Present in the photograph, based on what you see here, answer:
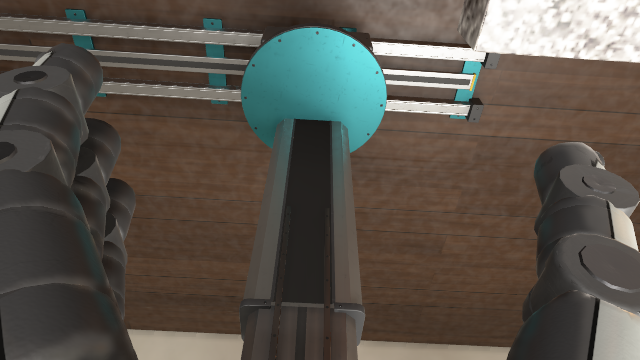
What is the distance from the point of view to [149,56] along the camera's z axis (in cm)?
140.4

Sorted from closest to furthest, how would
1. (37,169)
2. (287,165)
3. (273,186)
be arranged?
(37,169) < (273,186) < (287,165)

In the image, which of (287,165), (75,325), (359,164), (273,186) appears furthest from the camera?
(359,164)

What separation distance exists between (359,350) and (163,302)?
3.624ft

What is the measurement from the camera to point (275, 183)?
101.8 cm

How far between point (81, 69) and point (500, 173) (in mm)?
1780

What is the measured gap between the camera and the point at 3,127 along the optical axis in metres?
0.077

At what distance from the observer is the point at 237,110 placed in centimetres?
154.8

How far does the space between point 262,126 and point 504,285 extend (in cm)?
153.7

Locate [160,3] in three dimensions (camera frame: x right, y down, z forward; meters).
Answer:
(-0.505, -0.558, 1.328)

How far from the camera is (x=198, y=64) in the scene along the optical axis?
1416mm

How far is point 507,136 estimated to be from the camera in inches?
62.96

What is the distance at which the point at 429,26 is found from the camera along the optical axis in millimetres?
1360

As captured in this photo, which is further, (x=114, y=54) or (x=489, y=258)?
(x=489, y=258)

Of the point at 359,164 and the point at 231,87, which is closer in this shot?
the point at 231,87

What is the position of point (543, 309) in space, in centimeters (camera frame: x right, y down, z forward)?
(4.3, 2.5, 8.1)

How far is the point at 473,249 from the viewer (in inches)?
77.26

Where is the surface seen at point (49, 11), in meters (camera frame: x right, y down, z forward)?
(-0.868, -0.541, 1.347)

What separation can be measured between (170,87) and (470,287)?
1683mm

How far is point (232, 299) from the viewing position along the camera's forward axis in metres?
2.205

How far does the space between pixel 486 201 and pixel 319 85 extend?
98.3 centimetres

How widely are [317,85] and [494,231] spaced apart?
1158 millimetres
